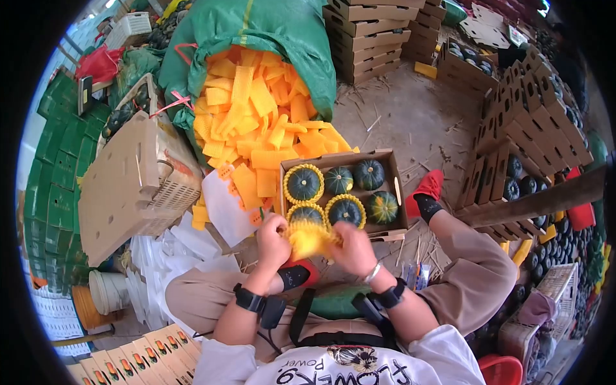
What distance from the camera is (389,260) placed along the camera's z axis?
0.622m

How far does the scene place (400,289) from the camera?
11.47 inches

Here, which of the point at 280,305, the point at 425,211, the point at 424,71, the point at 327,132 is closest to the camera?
the point at 280,305

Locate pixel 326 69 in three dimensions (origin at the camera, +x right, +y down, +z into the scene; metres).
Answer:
(0.050, -0.374, 0.514)

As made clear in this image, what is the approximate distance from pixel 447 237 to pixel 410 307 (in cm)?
25.4

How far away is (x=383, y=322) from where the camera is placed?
301 mm

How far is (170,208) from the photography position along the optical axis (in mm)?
648

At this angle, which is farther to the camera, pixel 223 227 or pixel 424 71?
pixel 424 71

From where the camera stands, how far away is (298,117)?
671mm

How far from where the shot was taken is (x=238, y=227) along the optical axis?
0.693 metres

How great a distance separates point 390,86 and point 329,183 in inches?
25.50

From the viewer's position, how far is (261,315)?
30.9cm

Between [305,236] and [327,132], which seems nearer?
[305,236]

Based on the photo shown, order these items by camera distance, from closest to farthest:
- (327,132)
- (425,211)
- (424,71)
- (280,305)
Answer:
(280,305) → (425,211) → (327,132) → (424,71)

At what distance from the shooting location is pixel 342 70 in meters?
0.754

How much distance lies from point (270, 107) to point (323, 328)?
617 mm

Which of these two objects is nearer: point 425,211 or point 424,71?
point 425,211

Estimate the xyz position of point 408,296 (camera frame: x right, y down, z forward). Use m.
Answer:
(0.177, 0.183, 0.281)

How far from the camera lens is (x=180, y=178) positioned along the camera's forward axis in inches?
23.12

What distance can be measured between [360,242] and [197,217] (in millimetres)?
669

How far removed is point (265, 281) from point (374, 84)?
35.20 inches

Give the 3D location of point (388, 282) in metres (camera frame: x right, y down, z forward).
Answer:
(0.139, 0.155, 0.297)

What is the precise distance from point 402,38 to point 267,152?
749 mm
